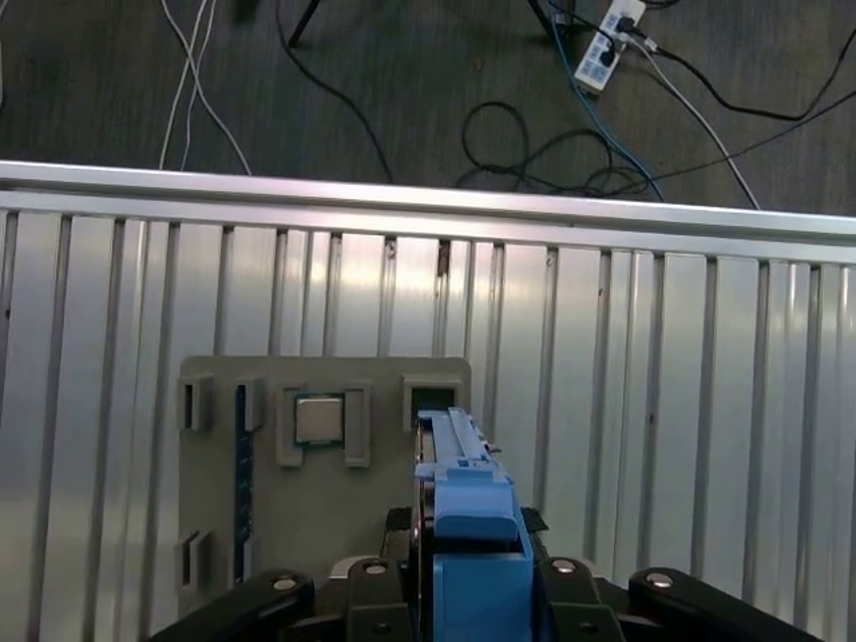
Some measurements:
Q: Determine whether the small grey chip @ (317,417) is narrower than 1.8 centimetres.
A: no
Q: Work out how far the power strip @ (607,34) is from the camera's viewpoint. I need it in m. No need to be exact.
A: 1.21 metres
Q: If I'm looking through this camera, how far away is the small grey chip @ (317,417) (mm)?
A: 368 millimetres
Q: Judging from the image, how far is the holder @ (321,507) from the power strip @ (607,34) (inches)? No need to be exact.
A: 50 inches
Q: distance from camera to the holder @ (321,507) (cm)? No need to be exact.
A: 37 centimetres
